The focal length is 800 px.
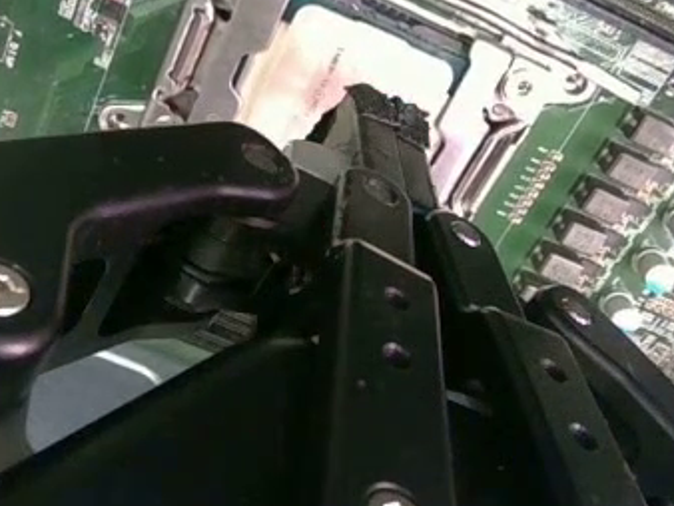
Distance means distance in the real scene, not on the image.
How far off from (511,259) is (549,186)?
23 millimetres

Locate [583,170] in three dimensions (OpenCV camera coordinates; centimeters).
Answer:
(6.0, -2.0, 19.5)

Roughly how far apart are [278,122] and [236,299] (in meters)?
0.08

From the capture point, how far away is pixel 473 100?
17.9cm

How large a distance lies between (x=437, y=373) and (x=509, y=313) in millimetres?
24

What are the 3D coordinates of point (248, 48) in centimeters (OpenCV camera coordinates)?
(-2.0, -4.6, 17.3)

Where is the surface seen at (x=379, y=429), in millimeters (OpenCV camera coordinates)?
(4, 16, 73)

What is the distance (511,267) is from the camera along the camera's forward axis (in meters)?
0.21

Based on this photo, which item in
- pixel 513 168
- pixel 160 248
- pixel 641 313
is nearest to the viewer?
pixel 160 248

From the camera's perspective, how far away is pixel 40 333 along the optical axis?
6.8 centimetres

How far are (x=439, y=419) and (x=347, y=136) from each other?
0.07 m

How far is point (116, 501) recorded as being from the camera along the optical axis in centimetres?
6.3

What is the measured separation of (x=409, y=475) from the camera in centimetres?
7.0

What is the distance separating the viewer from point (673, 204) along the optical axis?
0.20 meters

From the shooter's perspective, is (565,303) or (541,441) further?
(565,303)

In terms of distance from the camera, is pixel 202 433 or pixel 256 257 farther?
pixel 256 257

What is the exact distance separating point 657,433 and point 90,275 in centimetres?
7.3

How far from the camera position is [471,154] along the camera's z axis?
0.19 m

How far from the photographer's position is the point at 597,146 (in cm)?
19.1

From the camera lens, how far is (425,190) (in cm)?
13.5

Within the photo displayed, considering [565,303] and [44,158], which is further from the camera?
[565,303]

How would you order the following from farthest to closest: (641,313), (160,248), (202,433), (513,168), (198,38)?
(641,313), (513,168), (198,38), (160,248), (202,433)

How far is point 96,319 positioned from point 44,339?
0.03m
